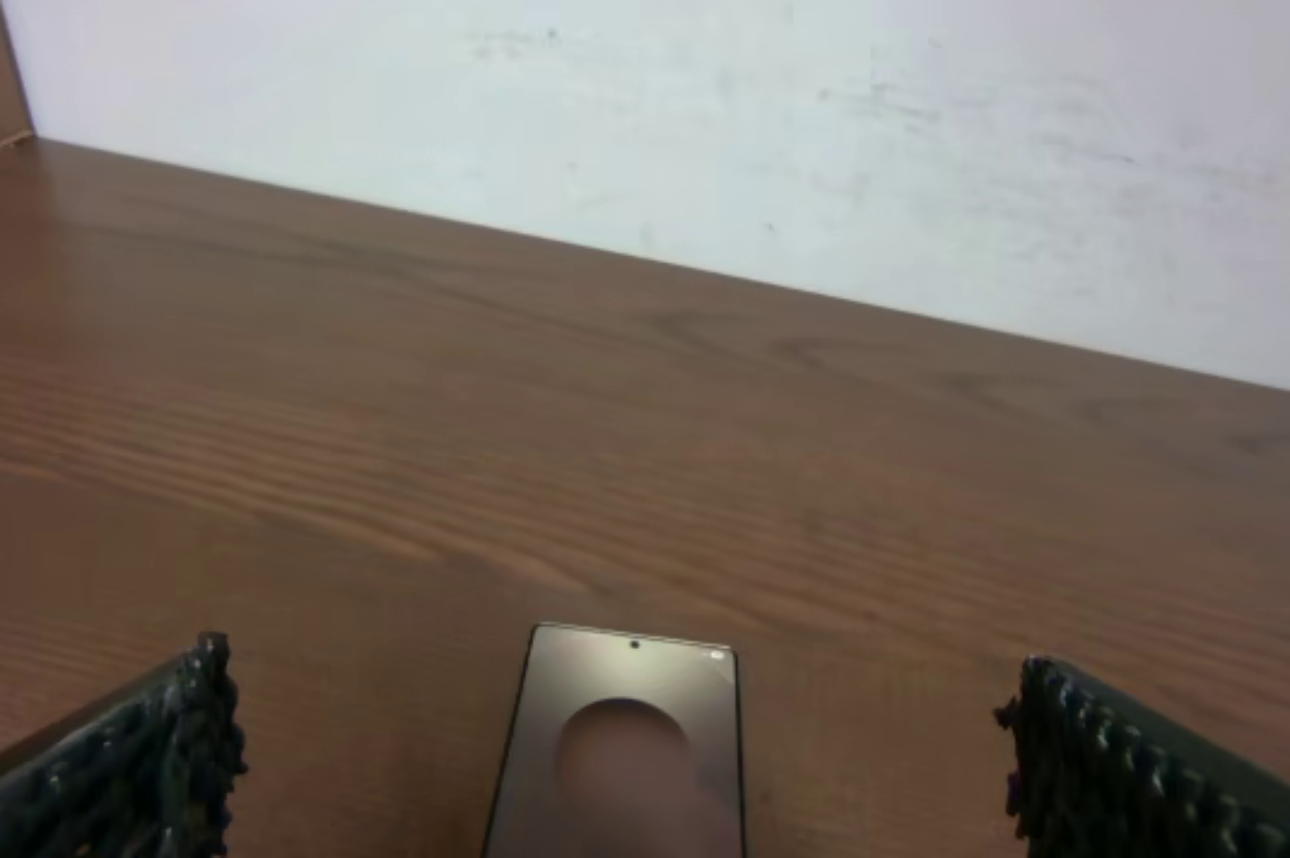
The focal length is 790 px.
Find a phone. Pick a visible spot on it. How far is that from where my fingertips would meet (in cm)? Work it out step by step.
Where the fingertips would meet: pixel (638, 701), depth ≈ 9.5 cm
Phone: pixel (620, 770), depth ≈ 25.0 cm
Ahead = object depth - fingertip depth = 25.0 - 9.5 = 15.5 cm
Right of the fingertips ≈ -0.7 cm
Down from the fingertips ≈ 7.7 cm
Distance = √(ahead² + right² + down²) = √(15.5² + (-0.7)² + 7.7²) = 17.3 cm
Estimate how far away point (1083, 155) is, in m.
0.54
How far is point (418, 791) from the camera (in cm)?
23.7
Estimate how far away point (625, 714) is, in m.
0.26
